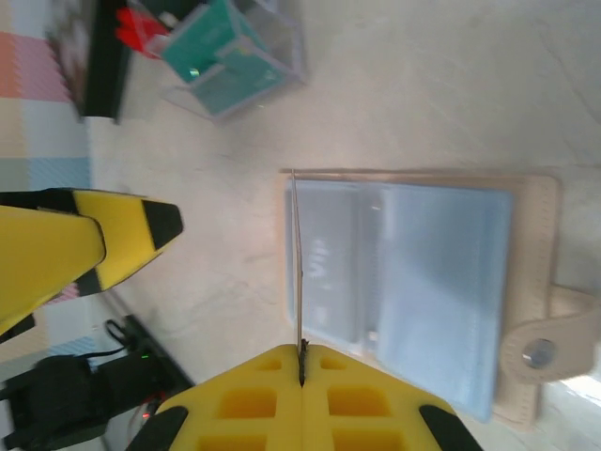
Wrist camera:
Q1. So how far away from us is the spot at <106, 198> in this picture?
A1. From the look of it, the spot at <106, 198> is 19.5 cm from the camera.

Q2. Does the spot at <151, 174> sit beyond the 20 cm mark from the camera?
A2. Yes

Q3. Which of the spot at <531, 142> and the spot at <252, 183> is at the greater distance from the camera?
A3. From the camera's viewpoint, the farther of the spot at <531, 142> and the spot at <252, 183> is the spot at <252, 183>.

